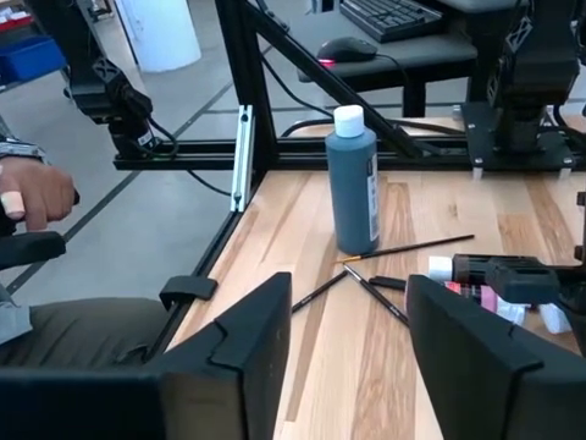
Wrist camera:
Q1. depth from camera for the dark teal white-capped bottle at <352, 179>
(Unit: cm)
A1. 38.4 cm.

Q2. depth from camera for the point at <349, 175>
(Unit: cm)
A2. 38.1 cm.

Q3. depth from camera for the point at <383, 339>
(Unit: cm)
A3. 35.2 cm.

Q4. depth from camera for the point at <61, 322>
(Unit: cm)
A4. 69.1 cm.

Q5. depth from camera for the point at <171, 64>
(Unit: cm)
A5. 409.4 cm.

